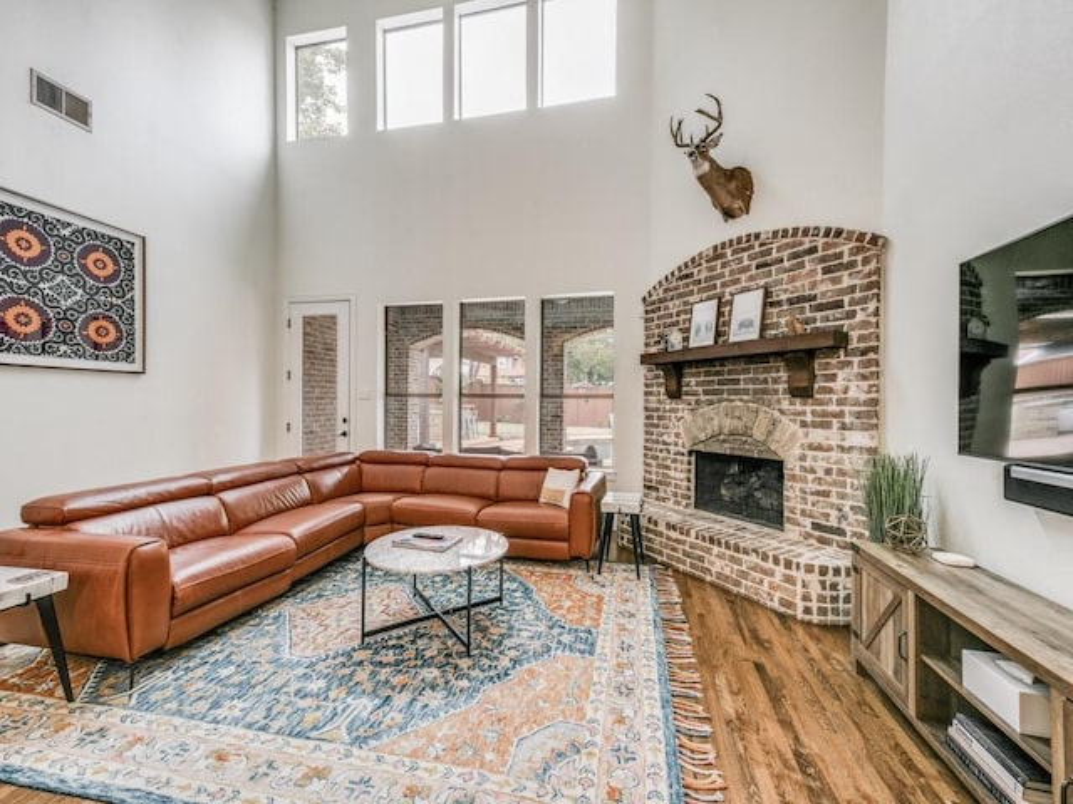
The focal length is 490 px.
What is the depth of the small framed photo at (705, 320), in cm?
381.2
